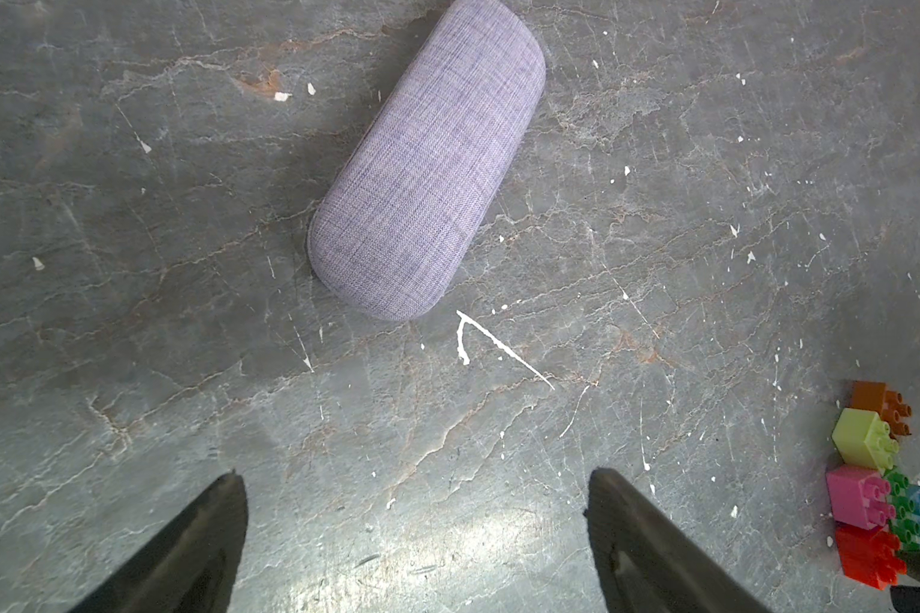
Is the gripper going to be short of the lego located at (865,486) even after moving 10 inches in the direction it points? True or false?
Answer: false
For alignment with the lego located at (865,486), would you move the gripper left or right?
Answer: right
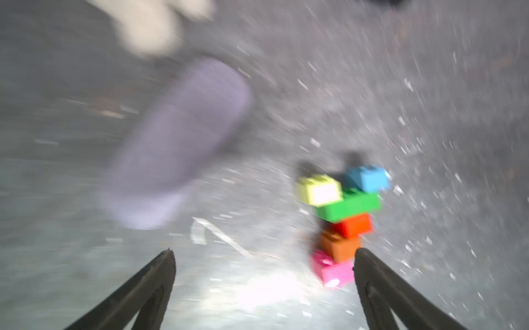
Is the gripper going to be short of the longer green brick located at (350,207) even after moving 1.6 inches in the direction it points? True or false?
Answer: true
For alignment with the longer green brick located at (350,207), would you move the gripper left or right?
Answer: right
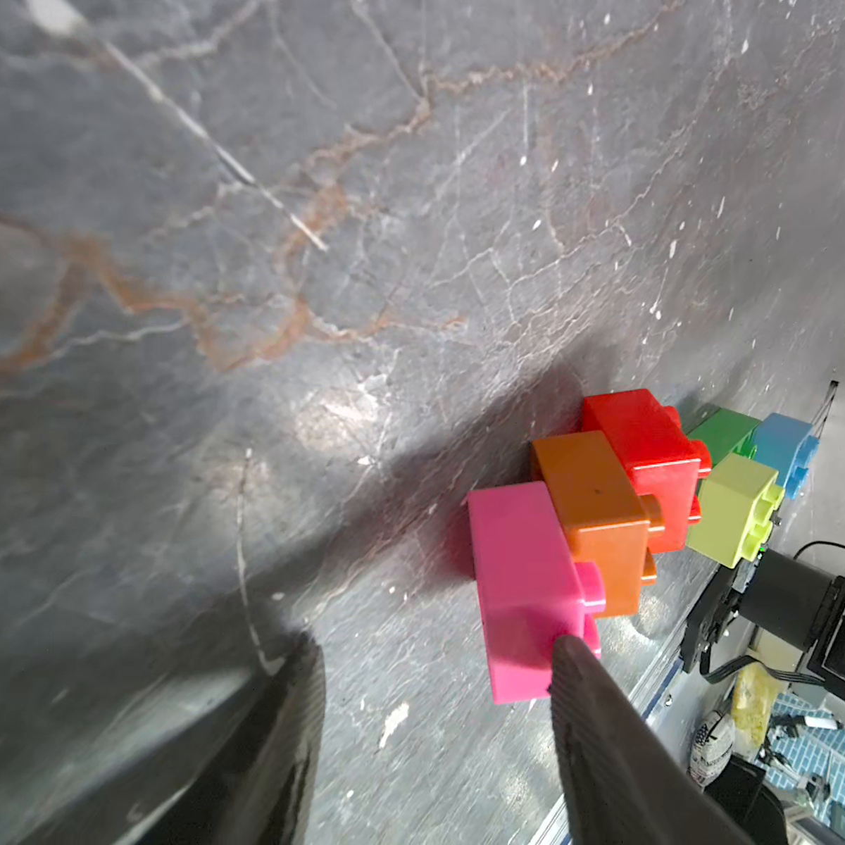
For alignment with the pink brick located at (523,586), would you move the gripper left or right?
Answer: right
